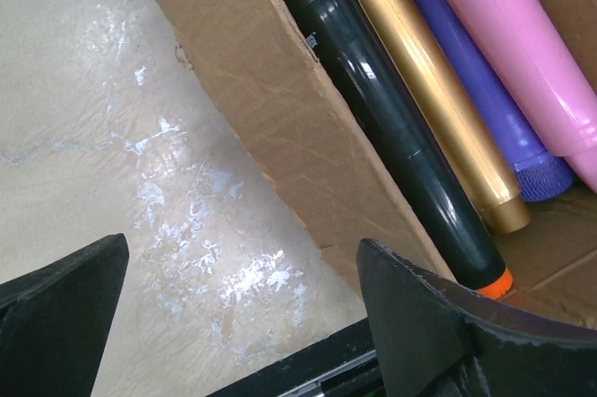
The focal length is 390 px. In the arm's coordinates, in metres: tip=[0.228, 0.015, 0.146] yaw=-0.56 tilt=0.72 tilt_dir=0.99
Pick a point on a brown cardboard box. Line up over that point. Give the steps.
Brown cardboard box: at (573, 256)
Where the gripper would land: (247, 190)
Gap right in the picture ≈ 0.178 m
Gap up in the picture ≈ -0.023 m
Picture right, in the arm's axes = (cos(yaw), sin(yaw)) = (cos(-0.56), sin(-0.56)) = (0.847, -0.531)
Picture up, in the arm's axes = (-sin(yaw), cos(yaw)) = (0.531, 0.847)
Move = gap right * picture right + gap up * picture up = 0.178 * (0.847, -0.531) + (-0.023) * (0.531, 0.847) = (0.139, -0.114) m
Goal = tip + move = (0.228, 0.015) + (0.139, -0.114) = (0.367, -0.099) m
Distance to move = sqrt(0.139^2 + (-0.114)^2) = 0.180 m
Already lined up (within 0.02 m)? 0.180 >= 0.02, so no
